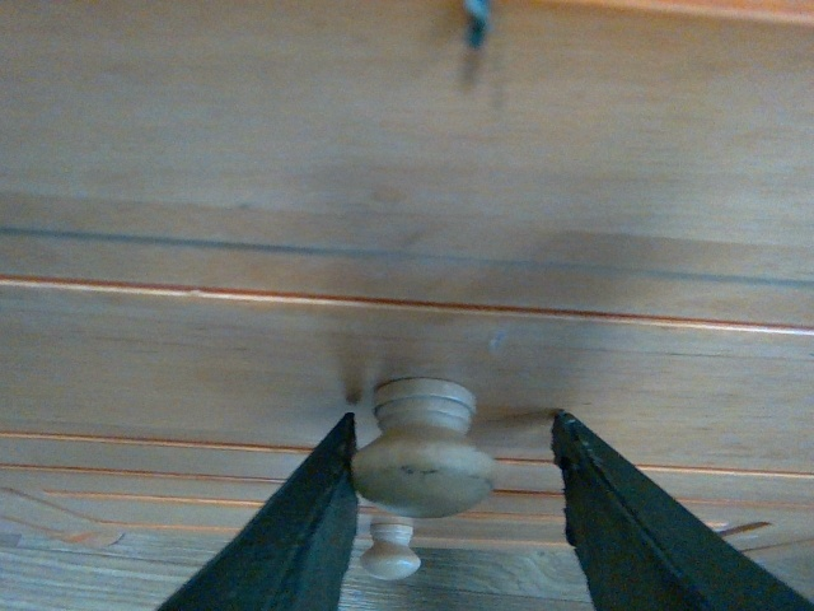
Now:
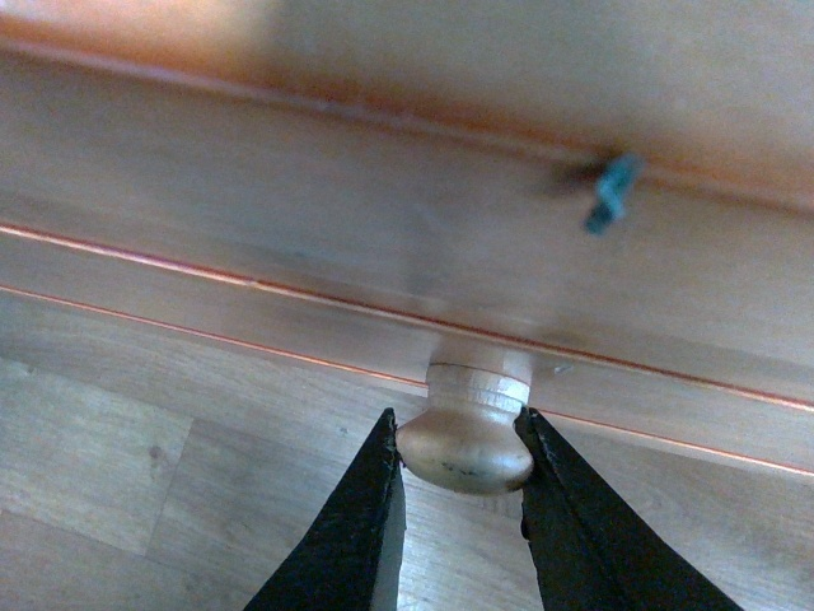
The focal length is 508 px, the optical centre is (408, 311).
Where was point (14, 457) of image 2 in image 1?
out of view
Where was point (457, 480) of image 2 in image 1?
moved
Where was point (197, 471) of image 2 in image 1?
out of view
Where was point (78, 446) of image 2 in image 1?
out of view
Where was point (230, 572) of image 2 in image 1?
out of view
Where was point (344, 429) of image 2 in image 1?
out of view
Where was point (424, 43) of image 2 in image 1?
out of view
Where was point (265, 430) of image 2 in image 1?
out of view
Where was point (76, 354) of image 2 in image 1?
out of view
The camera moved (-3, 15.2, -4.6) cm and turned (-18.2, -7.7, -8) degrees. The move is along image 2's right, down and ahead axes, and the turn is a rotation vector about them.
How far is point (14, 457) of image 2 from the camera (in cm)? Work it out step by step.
Match in image 1: out of view, so can't triangulate
Estimated depth ≈ 41.1 cm
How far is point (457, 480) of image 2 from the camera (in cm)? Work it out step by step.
Match in image 1: it moved, so can't triangulate
Estimated depth ≈ 8.2 cm
